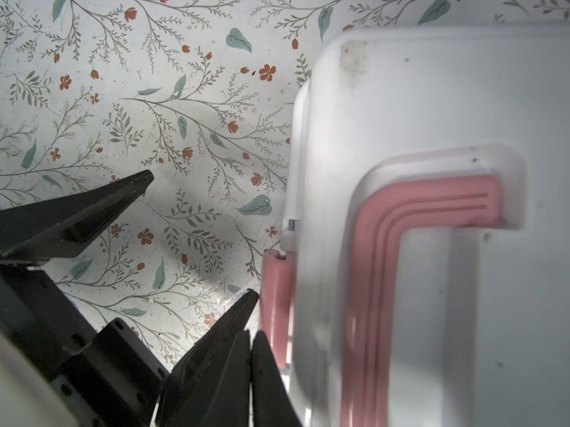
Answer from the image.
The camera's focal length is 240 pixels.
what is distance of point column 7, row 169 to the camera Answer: 0.240 m
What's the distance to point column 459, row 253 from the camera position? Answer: 0.109 m
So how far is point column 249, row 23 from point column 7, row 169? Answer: 0.322 m
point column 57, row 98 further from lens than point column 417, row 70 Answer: Yes
